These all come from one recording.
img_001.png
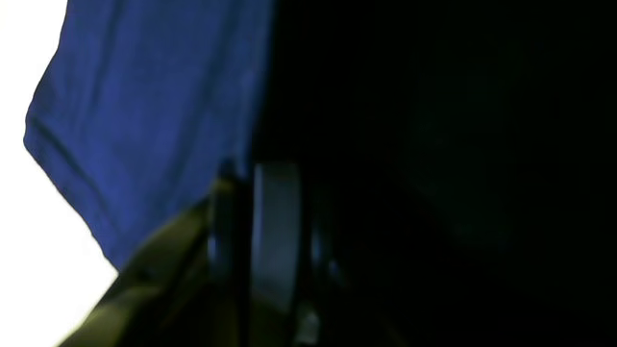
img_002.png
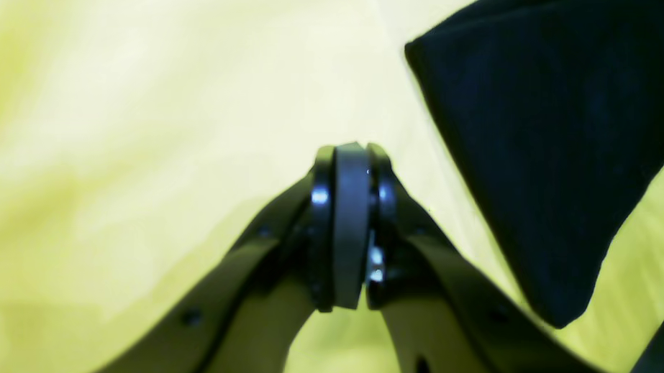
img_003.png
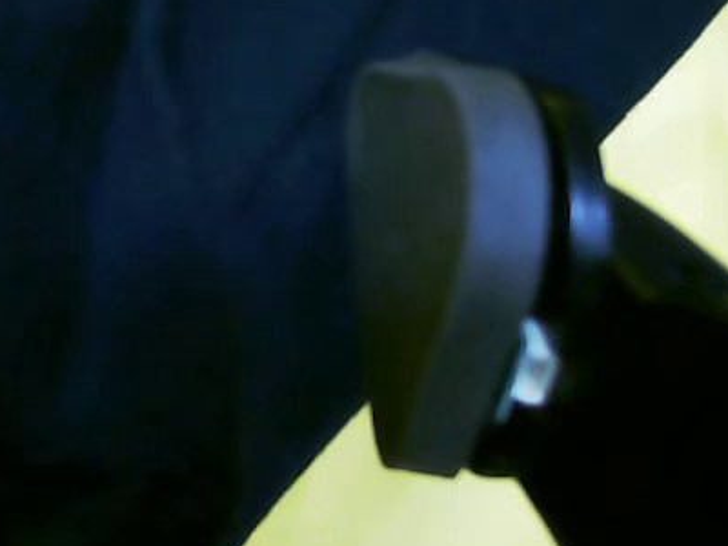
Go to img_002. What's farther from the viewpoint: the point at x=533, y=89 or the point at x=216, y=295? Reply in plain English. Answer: Comparing the point at x=216, y=295 and the point at x=533, y=89, the more distant object is the point at x=533, y=89.
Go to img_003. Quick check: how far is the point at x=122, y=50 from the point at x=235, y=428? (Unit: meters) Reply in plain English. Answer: The straight-line distance between the point at x=122, y=50 and the point at x=235, y=428 is 0.072 meters.
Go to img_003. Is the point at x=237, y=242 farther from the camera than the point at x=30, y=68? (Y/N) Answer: Y
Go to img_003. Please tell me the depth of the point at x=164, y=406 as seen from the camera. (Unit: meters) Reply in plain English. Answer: The range from the camera to the point at x=164, y=406 is 0.174 meters.
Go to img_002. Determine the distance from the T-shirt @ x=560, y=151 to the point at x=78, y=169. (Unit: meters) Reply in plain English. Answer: The vector from the T-shirt @ x=560, y=151 to the point at x=78, y=169 has a length of 0.276 meters.
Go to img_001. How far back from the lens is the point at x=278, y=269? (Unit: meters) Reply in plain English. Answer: The distance between the camera and the point at x=278, y=269 comes out to 0.090 meters.
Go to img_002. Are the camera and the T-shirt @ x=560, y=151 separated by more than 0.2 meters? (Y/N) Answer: Y
